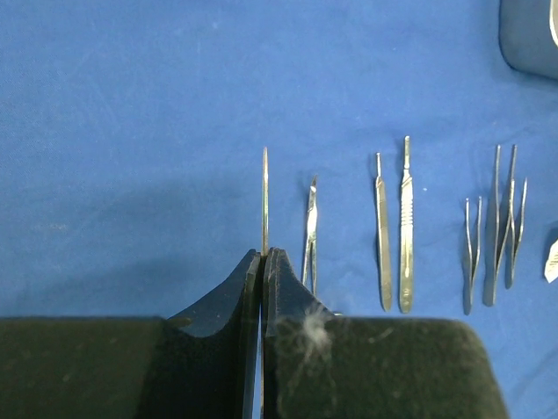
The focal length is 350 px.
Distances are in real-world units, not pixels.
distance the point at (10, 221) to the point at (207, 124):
4.4 inches
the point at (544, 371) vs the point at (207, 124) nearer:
the point at (207, 124)
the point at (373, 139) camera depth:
9.6 inches
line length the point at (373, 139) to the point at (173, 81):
5.4 inches
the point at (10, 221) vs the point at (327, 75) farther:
the point at (327, 75)
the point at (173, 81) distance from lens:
7.6 inches
